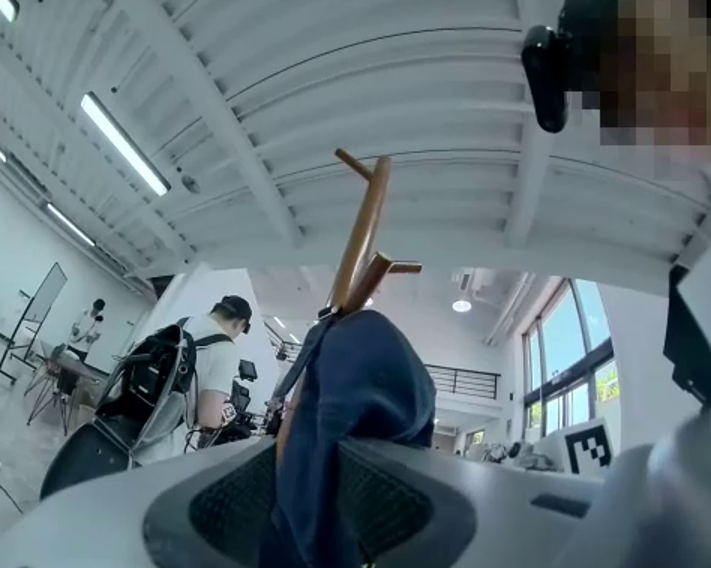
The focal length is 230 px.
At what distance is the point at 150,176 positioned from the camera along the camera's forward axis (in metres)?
1.54

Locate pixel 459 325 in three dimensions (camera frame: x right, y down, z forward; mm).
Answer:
(3599, 1344, 7570)

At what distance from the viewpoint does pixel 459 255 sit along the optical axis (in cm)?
187.7

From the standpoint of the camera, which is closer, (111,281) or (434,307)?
(111,281)

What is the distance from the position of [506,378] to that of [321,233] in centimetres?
712.0

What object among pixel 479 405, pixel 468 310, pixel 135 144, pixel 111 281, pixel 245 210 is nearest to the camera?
pixel 135 144

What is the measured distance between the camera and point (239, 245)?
2.72 meters

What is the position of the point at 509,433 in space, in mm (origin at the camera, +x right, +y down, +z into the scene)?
(4329, 3757, 4872)

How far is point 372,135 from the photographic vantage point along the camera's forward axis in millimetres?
1547

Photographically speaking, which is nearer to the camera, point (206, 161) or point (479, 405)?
point (206, 161)

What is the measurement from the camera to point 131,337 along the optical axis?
4135 mm

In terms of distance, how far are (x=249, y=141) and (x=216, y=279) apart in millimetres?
2225

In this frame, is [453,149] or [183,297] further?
[183,297]

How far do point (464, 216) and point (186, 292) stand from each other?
333.0cm

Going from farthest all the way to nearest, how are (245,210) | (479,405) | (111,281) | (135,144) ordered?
1. (479,405)
2. (111,281)
3. (245,210)
4. (135,144)

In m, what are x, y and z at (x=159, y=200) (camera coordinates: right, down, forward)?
(-2.470, -1.227, 2.273)

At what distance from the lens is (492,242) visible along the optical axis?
1.85 meters

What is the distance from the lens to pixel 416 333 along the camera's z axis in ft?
25.19

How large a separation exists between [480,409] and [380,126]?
7.64 metres

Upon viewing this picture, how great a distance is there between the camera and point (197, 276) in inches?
107.73

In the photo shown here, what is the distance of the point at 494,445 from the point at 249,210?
7.42m

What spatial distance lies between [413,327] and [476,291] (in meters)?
2.42

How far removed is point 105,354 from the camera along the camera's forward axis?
347.6 cm
